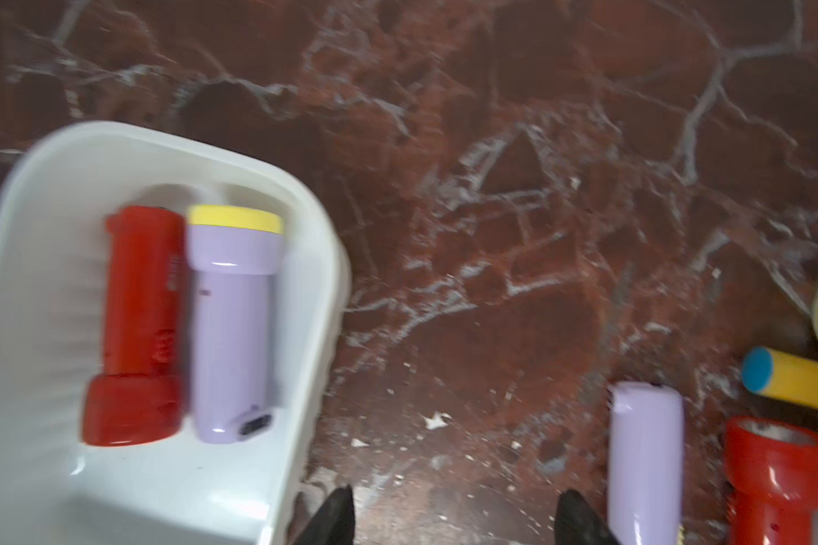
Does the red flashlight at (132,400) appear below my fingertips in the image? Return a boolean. False
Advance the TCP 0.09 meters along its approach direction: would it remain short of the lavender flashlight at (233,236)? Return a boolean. True
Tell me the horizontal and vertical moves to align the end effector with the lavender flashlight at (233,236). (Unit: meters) left by 0.12, then up by 0.02
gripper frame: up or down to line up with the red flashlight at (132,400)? down
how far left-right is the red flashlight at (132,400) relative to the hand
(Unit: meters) left by 0.17
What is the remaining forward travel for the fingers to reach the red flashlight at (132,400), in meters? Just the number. 0.09
